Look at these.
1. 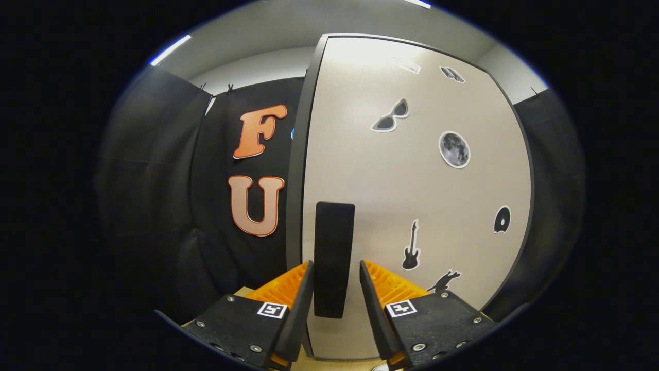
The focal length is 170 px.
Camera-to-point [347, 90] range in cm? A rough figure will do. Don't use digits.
Fifteen centimetres
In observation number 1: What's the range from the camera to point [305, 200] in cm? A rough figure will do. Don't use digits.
Sixteen centimetres
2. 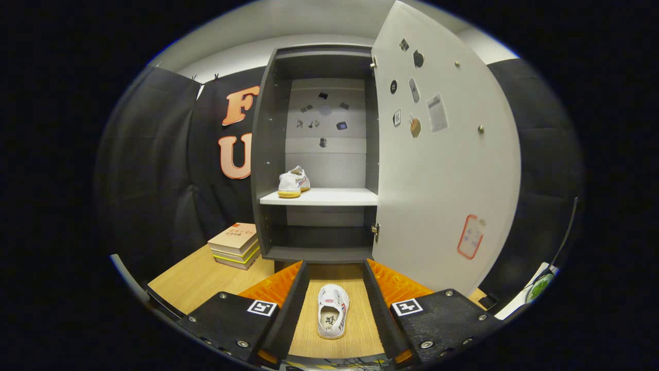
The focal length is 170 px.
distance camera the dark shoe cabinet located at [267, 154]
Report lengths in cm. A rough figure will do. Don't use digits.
Thirty-three centimetres
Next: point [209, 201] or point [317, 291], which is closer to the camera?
Point [317, 291]
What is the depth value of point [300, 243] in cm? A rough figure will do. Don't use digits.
Thirty-seven centimetres
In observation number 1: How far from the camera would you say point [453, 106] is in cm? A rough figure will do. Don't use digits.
Fourteen centimetres
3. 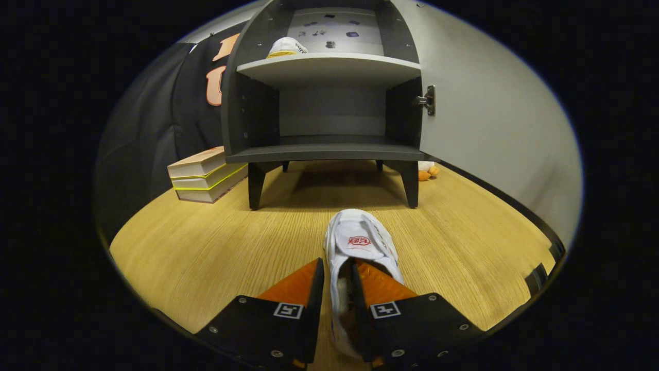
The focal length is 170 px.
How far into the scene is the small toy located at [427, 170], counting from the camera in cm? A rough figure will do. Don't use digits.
Forty-four centimetres
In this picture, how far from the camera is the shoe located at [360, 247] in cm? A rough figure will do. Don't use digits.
Fifteen centimetres
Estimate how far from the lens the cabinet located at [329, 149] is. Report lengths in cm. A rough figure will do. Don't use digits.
Twenty-four centimetres
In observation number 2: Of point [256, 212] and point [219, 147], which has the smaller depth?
Point [256, 212]
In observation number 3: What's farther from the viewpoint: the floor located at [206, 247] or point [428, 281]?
The floor located at [206, 247]
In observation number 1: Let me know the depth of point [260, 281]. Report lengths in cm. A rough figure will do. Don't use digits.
Forty-four centimetres
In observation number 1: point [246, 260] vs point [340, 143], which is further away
Point [246, 260]
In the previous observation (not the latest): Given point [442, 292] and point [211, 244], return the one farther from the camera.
Point [211, 244]
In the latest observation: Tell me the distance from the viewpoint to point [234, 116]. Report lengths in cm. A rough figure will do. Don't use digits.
Twenty-one centimetres
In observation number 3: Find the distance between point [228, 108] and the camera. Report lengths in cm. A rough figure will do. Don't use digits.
Nineteen centimetres
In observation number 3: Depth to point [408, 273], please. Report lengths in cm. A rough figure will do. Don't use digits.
Seventeen centimetres
